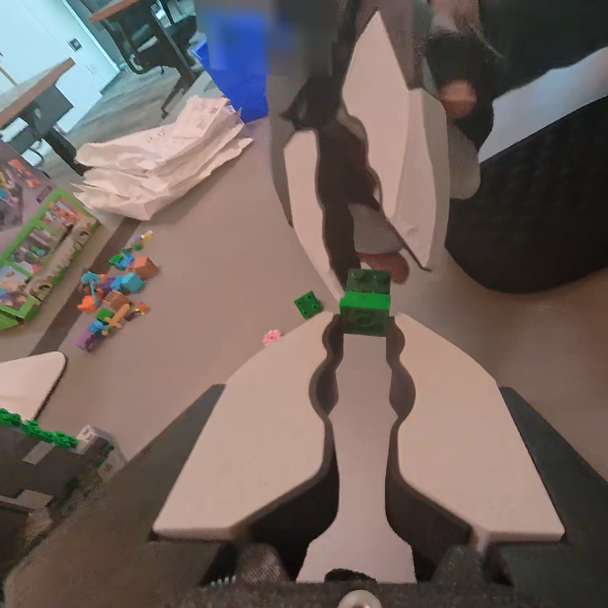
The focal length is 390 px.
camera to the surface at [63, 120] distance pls 208.9 inches
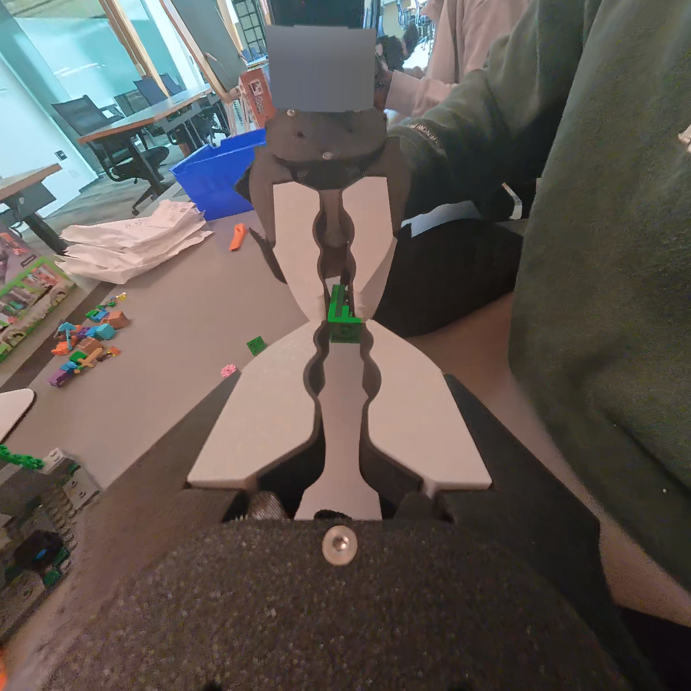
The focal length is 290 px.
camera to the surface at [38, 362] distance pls 14.8 inches
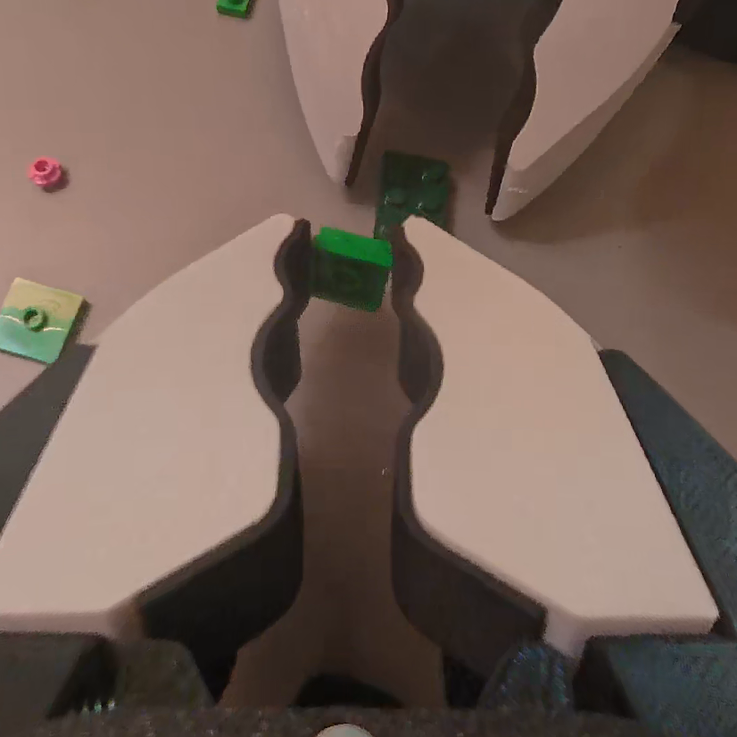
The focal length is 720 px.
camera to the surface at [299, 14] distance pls 5.3 inches
